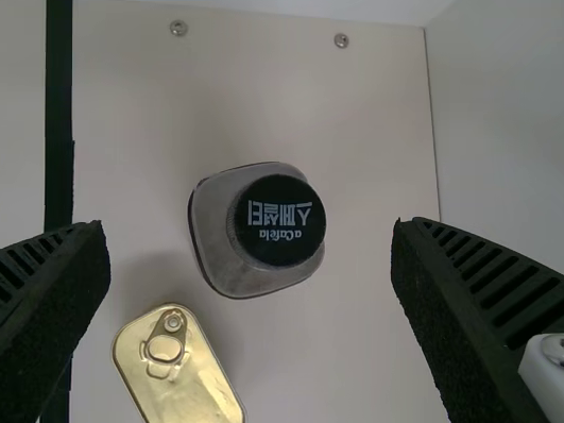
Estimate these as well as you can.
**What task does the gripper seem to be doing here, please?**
Possibly reaching to pick up an item

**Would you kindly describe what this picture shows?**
A gripper's two dark ridged fingers are open above a pale surface holding a black-capped container marked "a Cafela" and a gold tin with a pull ring.

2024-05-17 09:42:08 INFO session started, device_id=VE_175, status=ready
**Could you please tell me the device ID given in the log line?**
VE_175

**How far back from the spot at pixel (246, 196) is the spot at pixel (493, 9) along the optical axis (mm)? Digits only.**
137

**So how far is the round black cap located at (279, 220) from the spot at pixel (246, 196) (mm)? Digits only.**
17

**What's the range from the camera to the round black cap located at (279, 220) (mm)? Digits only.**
170

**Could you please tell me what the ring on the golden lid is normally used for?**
Pulling the can open

